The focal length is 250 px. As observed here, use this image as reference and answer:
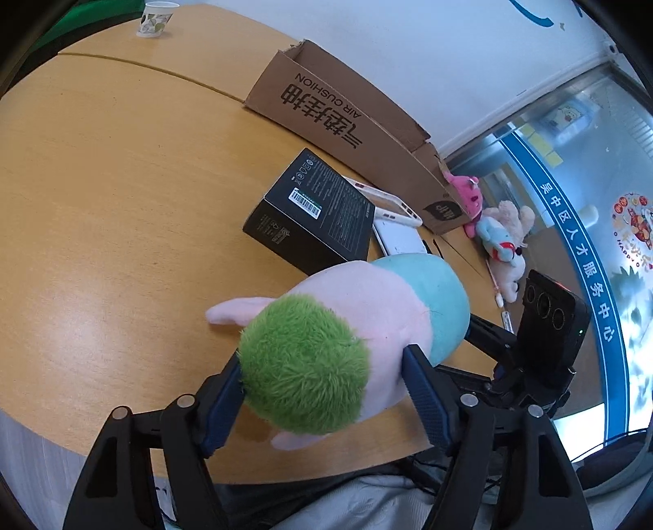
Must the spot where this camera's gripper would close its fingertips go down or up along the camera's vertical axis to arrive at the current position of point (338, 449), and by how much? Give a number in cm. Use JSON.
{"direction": "down", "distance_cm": 10.3}

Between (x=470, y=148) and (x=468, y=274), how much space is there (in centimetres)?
89.2

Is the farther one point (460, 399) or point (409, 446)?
point (409, 446)

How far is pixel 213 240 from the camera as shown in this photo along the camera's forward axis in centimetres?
18.0

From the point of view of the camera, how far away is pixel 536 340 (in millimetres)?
121

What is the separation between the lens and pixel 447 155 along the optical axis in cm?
109.6

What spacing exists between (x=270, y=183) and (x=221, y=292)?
13.3cm

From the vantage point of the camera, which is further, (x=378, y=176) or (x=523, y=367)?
(x=378, y=176)

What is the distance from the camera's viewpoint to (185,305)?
150 millimetres

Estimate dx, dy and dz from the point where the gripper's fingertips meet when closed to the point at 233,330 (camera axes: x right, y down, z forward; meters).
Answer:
(-0.065, -0.002, 0.035)

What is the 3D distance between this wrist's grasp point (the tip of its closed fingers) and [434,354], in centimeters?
6.7

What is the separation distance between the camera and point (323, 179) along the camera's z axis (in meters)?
0.225

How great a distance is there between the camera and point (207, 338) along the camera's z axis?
151 mm

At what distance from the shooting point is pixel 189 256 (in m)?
0.163

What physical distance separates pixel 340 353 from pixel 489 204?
3.866 ft

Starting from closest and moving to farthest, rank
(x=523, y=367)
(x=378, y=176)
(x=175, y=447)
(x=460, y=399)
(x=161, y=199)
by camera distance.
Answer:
(x=175, y=447)
(x=460, y=399)
(x=523, y=367)
(x=161, y=199)
(x=378, y=176)

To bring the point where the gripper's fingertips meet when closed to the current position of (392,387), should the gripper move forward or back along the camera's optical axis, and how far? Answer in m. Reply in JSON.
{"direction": "back", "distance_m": 0.021}

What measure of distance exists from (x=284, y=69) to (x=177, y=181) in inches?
7.26

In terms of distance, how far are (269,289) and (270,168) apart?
5.59 inches

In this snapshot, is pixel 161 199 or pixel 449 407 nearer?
pixel 449 407

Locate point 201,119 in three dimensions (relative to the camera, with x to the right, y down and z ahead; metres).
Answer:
(-0.141, -0.184, 0.212)

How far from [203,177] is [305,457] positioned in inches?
9.80

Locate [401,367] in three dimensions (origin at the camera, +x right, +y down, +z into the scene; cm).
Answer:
(3.5, 4.0, 10.9)

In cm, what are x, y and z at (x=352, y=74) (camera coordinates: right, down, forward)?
(6.2, -50.4, 44.8)

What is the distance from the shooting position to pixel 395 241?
12.29 inches

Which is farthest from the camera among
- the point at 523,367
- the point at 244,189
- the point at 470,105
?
the point at 470,105

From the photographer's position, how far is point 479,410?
0.063m
